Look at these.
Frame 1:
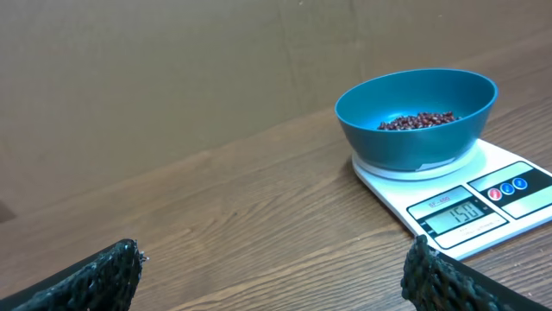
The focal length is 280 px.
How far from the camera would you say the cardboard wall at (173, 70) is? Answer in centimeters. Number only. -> 53.7
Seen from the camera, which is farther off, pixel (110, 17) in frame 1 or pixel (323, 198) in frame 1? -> pixel (110, 17) in frame 1
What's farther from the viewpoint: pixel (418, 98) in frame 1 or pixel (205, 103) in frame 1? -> pixel (205, 103) in frame 1
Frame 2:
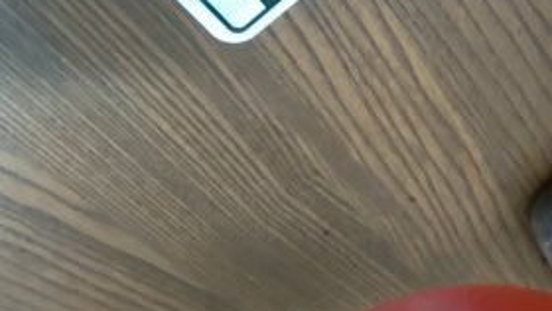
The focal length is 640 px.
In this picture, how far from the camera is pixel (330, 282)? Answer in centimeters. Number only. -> 37.3
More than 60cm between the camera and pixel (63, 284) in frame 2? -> no
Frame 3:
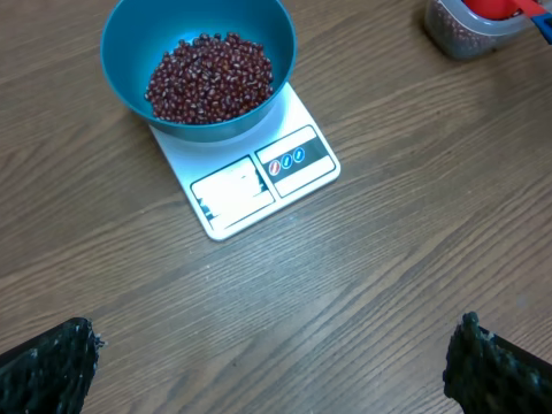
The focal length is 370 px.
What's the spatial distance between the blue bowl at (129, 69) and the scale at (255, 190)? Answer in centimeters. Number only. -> 16.4
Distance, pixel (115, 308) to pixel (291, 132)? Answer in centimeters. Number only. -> 24.3
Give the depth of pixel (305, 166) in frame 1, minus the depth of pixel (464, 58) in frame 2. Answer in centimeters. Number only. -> 13.3
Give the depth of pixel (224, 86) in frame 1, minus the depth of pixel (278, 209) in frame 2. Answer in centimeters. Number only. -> 23.5
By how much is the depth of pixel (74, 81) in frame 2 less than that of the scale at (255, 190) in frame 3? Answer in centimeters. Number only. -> 10.1
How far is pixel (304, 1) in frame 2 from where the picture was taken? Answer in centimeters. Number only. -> 28.0
